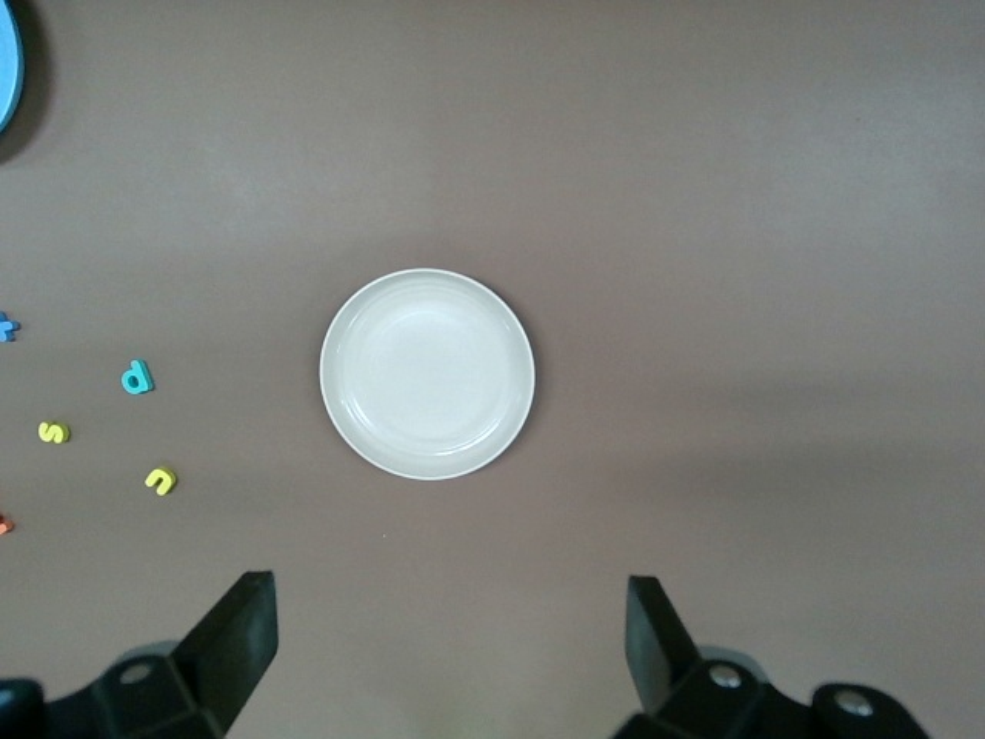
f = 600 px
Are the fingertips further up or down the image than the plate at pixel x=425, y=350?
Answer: Down
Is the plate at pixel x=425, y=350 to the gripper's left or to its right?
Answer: Left
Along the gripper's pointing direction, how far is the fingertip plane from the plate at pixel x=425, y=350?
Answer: 15.9 in
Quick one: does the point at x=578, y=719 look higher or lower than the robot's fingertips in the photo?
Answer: Lower
